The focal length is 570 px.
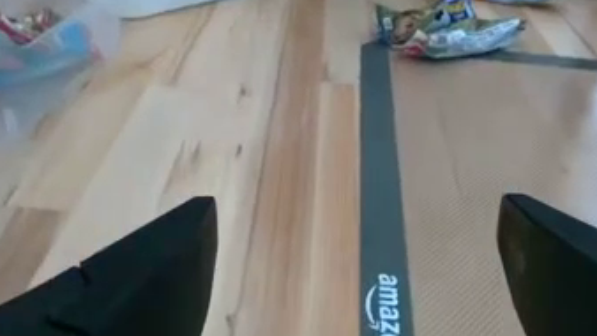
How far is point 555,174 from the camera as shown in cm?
37.8

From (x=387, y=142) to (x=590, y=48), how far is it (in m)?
0.292

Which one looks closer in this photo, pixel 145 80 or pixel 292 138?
pixel 292 138

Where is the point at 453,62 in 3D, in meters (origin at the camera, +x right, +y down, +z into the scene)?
(0.139, -0.095, 0.505)

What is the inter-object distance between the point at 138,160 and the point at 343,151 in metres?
0.133

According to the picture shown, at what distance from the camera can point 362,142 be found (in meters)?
0.395

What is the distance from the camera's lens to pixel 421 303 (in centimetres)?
28.6

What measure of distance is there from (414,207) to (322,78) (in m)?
0.164

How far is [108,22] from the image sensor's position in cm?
49.5

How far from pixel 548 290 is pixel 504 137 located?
1.121 feet

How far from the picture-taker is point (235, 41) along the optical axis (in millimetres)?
513

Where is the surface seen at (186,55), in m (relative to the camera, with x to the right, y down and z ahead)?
(-0.095, -0.096, 0.483)

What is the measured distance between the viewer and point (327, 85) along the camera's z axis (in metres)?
0.455

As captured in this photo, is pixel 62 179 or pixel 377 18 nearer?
pixel 62 179

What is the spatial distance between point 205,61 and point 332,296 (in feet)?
0.857

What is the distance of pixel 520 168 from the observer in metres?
0.381

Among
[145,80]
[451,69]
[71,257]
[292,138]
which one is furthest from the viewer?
[451,69]

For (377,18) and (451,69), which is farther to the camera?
(377,18)

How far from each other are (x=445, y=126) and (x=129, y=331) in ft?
1.230

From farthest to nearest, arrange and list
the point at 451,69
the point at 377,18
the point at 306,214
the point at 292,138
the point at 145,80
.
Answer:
the point at 377,18
the point at 451,69
the point at 145,80
the point at 292,138
the point at 306,214

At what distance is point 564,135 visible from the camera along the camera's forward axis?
0.417 m

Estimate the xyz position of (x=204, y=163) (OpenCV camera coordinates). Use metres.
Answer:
(-0.060, -0.003, 0.365)

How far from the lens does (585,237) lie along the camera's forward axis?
85 millimetres
